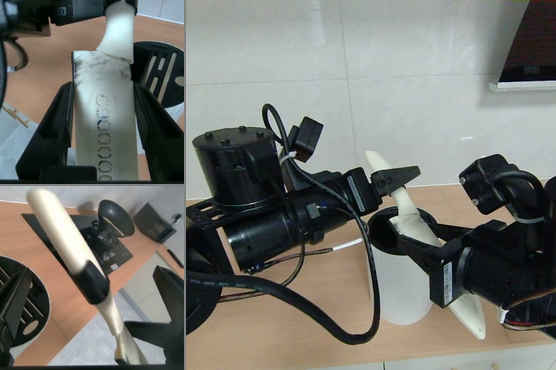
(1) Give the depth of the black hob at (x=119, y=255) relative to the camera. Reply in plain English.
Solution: The black hob at (x=119, y=255) is at a depth of 97.8 cm.
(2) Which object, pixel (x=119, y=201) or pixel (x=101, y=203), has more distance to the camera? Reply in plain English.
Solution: Measured from the camera, the farther of pixel (x=119, y=201) and pixel (x=101, y=203) is pixel (x=119, y=201).
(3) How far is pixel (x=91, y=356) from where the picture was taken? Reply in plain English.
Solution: The depth of pixel (x=91, y=356) is 152.3 cm.
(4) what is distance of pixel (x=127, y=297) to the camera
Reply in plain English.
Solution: Pixel (x=127, y=297) is at a depth of 203.3 cm.
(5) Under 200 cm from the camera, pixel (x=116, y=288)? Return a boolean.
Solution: true
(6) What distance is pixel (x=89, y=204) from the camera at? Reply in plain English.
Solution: Pixel (x=89, y=204) is at a depth of 102.9 cm.
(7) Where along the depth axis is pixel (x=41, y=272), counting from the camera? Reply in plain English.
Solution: The distance between the camera and pixel (x=41, y=272) comes out to 54.7 cm.
